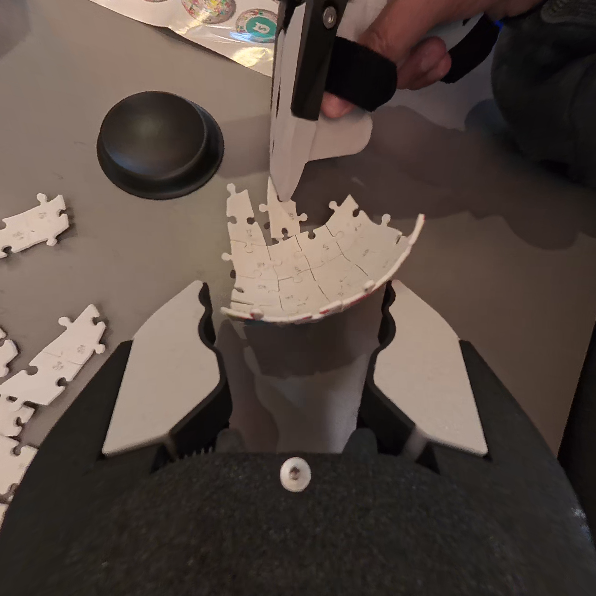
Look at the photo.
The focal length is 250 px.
Operator: Range to the spot at pixel [352, 291]?
Robot: 5.3 inches
Operator: What's the range from the camera to the spot at pixel [92, 291]?
Robot: 6.7 inches
Operator: Need depth of the spot at pixel [249, 469] from the camera.
Robot: 2.0 inches
